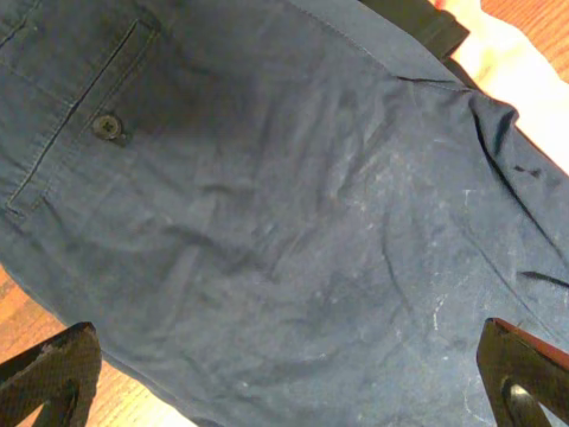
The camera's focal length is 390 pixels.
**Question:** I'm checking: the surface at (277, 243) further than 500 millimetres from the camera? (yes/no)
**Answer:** no

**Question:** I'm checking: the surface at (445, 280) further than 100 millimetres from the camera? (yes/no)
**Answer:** yes

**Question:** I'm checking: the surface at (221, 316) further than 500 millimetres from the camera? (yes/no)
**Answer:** no

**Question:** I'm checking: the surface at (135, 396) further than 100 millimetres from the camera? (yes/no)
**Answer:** yes

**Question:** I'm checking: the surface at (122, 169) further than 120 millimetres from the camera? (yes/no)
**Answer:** yes

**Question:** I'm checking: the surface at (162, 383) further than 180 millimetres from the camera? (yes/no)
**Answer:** yes

